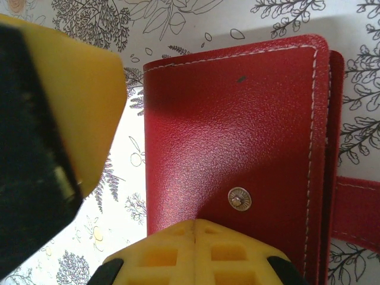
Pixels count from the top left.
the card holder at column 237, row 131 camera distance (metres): 0.078
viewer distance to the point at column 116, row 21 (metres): 0.129
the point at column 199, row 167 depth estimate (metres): 0.088
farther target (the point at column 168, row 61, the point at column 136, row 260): point at column 168, row 61
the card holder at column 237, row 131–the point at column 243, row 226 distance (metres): 0.033
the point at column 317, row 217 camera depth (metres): 0.068
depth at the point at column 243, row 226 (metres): 0.081
